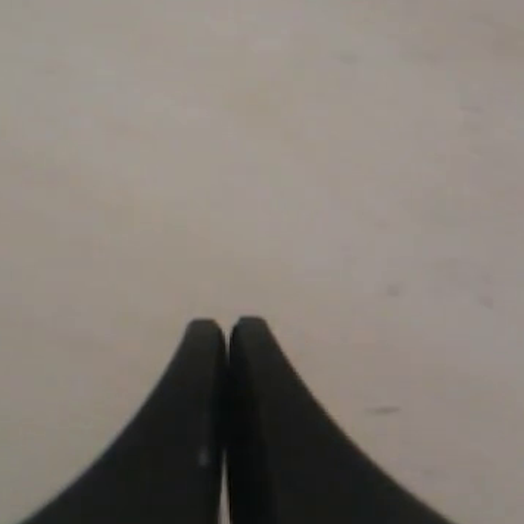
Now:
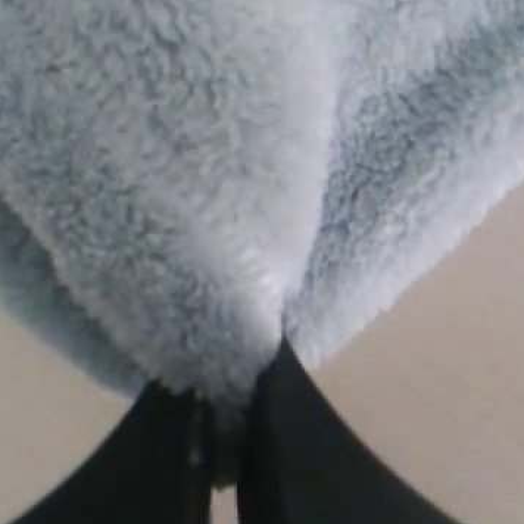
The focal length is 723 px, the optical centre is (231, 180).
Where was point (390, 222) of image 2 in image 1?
out of view
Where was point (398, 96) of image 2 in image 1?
out of view
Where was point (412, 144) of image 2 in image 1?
out of view
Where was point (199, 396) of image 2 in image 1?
on the gripper
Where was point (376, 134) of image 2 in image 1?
out of view
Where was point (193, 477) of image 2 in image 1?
on the gripper
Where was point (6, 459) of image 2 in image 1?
out of view
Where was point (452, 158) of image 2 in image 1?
out of view
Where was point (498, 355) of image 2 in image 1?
out of view
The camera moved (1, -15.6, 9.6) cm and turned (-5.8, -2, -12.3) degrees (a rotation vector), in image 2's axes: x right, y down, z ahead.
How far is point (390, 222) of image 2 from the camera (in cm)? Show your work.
Match in image 1: out of view, so can't triangulate
Estimated depth ≈ 12.2 cm
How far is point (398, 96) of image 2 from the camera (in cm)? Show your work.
Match in image 1: out of view, so can't triangulate
Estimated depth ≈ 12.4 cm
